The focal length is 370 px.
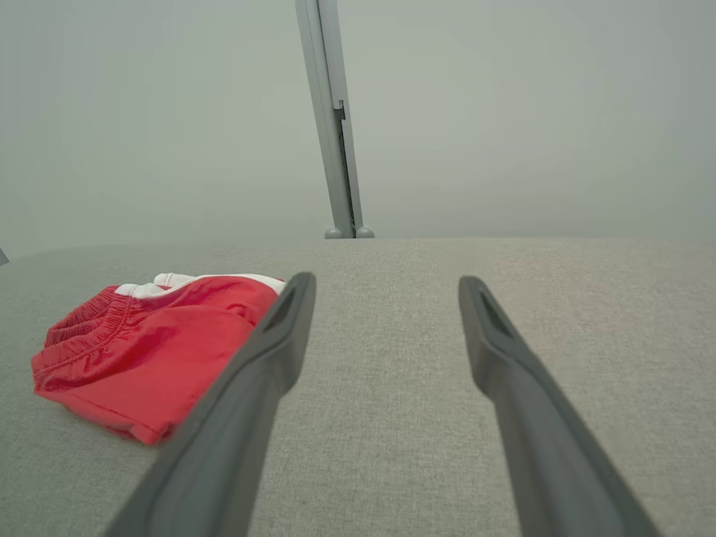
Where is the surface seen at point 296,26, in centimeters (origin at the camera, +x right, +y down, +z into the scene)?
(-10.3, -40.3, 60.1)

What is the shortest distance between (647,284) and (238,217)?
752mm

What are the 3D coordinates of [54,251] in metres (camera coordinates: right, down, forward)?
(-0.489, -0.027, 0.612)

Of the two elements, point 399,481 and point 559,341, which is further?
point 559,341

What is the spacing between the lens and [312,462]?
0.750 ft

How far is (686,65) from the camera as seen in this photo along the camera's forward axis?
497 mm

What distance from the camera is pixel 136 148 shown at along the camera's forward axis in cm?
78.3

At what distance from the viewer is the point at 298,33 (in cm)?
60.6

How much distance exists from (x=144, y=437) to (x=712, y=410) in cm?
36.0

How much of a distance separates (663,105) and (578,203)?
0.201m

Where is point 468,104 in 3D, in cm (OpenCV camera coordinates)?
(18.9, -28.4, 60.5)

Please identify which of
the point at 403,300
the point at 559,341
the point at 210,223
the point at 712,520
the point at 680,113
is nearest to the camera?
the point at 712,520

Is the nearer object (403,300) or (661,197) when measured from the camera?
(403,300)

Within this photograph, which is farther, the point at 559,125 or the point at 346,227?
the point at 346,227

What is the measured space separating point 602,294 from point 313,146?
563mm

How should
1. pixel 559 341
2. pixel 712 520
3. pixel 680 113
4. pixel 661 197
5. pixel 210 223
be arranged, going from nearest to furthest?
pixel 712 520
pixel 559 341
pixel 680 113
pixel 661 197
pixel 210 223

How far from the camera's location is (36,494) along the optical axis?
0.239 metres

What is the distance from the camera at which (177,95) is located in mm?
704

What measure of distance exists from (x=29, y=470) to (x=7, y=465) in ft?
0.073

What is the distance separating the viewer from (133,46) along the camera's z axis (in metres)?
0.671

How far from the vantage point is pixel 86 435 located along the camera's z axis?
0.269 metres

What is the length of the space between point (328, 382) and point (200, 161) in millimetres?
656

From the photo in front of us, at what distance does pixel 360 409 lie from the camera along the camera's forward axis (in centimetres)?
25.3
